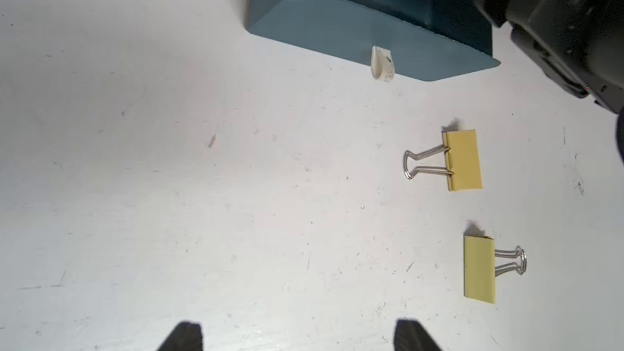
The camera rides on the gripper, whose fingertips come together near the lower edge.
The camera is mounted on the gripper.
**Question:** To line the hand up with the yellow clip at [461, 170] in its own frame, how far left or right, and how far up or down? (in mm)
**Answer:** Right: 147 mm, down: 90 mm.

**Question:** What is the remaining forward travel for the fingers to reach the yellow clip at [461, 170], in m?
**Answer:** 0.21 m.

